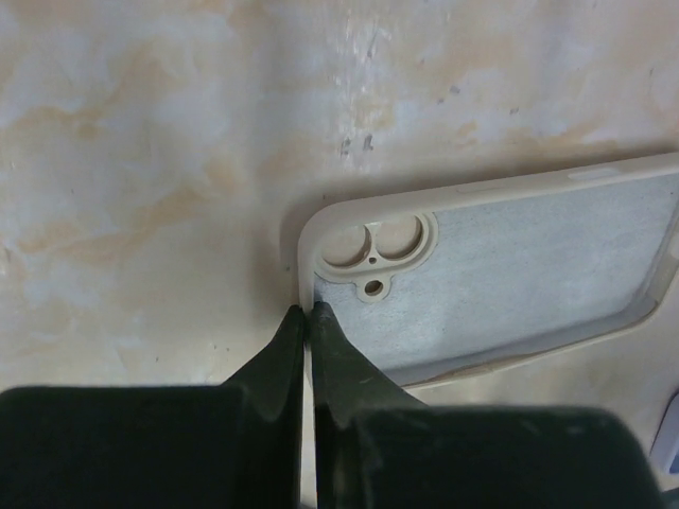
Query: Where along the depth axis is the point at (641, 47), counting from the camera? [centimeters]
Result: 14.3 centimetres.
Query: Between the point at (480, 198) and the beige case at (512, 265), what's closest to the camera?
Result: The point at (480, 198).
Query: What's the range from the camera to the point at (406, 206)? [centimeters]
Result: 13.8 centimetres.
Query: What distance separates the point at (406, 206) from the beige case at (512, 265)? [centimeters]
Result: 5.5 centimetres.
Query: which is nearer, the point at (511, 106) or the point at (533, 339)
Result: The point at (511, 106).
